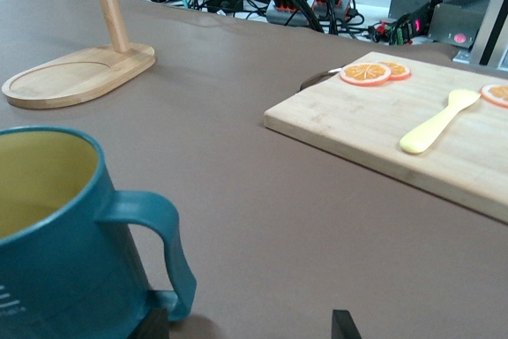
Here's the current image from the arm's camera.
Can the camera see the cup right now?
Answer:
yes
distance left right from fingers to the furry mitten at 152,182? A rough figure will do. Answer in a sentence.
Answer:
I can't tell, because I don't see any furry mitten.
